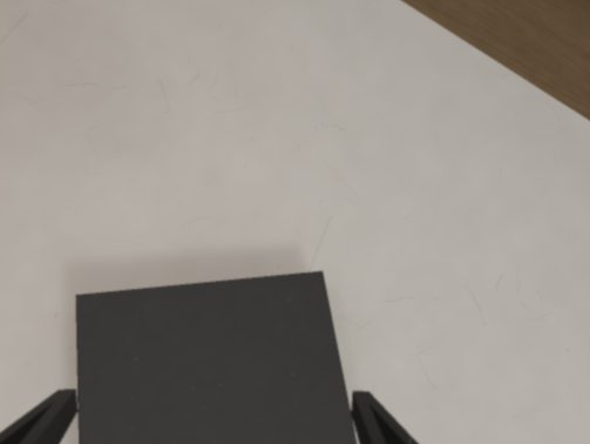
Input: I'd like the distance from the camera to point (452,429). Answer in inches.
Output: about 9.9 in
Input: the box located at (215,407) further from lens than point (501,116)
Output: no
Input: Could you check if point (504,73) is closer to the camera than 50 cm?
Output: yes
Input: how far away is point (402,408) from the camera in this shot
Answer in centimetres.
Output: about 25.1 cm
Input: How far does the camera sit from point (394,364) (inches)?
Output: about 10.2 in
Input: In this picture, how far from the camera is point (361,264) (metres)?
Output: about 0.278 m
